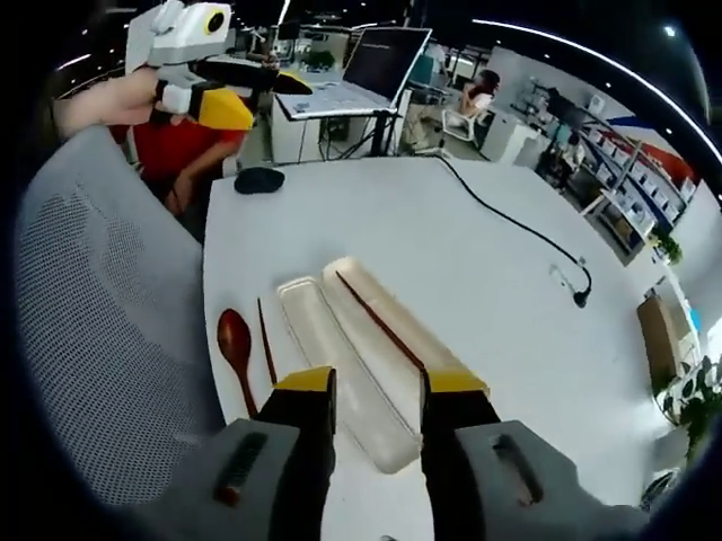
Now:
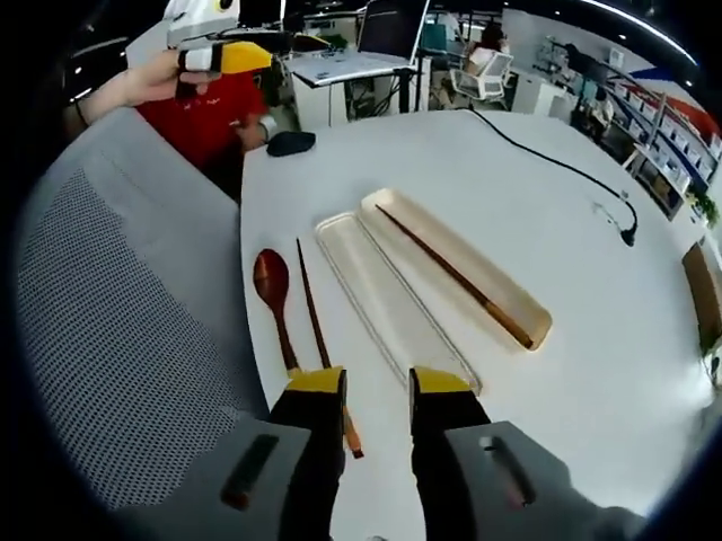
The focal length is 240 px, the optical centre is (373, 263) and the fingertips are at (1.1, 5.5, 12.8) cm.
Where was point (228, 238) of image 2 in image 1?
[191, 283]
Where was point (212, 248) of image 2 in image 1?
[175, 293]
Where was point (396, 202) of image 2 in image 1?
[355, 271]
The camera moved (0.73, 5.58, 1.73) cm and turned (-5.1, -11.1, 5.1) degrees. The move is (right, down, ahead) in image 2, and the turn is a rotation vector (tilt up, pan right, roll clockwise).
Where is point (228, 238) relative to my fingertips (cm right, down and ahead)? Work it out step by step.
Match in image 1: (191, 283)
Lens distortion: too large to triangulate
Estimated depth ~ 27.6 cm
Right of the camera ~ -19.3 cm
Down from the camera ~ -3.3 cm
Offset = (right, down, depth) - fingertips = (-19.3, -3.3, 27.6) - (1.1, 5.5, 12.8) = (-20.4, -8.8, 14.8) cm
If I closed now, would that point be between the fingertips? no
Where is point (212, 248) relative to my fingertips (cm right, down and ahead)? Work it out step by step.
Match in image 1: (175, 293)
Lens distortion: too large to triangulate
Estimated depth ~ 24.1 cm
Right of the camera ~ -19.4 cm
Down from the camera ~ -1.8 cm
Offset = (right, down, depth) - fingertips = (-19.4, -1.8, 24.1) - (1.1, 5.5, 12.8) = (-20.5, -7.3, 11.3) cm
If I closed now, would that point be between the fingertips? no
